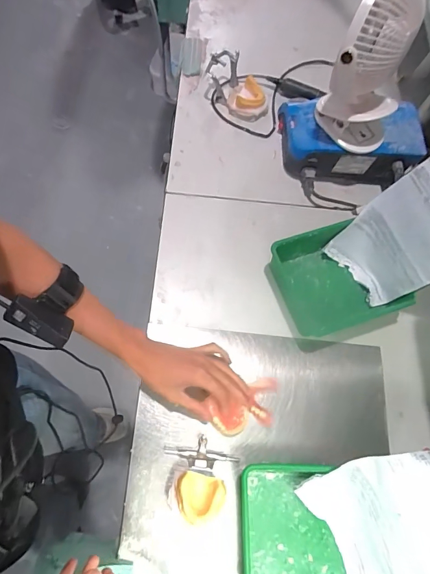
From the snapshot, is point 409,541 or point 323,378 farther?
point 323,378

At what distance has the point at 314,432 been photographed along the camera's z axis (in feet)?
1.799

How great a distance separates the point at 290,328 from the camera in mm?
585

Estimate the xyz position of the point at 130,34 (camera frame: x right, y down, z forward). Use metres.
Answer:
(-0.491, -1.441, 2.020)

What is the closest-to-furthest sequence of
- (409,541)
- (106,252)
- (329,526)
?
(409,541) → (329,526) → (106,252)

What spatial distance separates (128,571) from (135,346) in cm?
28.2

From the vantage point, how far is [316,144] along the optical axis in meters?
0.616

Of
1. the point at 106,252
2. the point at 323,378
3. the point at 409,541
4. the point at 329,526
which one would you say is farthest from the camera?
the point at 106,252

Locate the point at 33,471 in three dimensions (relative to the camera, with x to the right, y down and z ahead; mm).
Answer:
(-246, 248, 461)

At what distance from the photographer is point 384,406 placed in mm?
575

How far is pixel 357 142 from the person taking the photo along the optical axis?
2.041 feet

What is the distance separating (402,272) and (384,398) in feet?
0.631

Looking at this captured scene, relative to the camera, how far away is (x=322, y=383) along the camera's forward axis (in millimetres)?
572

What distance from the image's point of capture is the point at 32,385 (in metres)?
0.508

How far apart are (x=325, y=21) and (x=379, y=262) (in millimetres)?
554

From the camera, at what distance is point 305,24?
0.787 m

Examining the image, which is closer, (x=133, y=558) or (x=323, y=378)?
(x=133, y=558)

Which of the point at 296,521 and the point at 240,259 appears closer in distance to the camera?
the point at 296,521

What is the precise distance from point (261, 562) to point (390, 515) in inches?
6.71

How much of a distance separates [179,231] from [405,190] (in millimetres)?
340

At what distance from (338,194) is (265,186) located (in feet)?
0.462

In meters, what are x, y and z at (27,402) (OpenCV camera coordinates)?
(-0.263, 0.162, 0.478)

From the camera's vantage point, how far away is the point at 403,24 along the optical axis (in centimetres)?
48.8
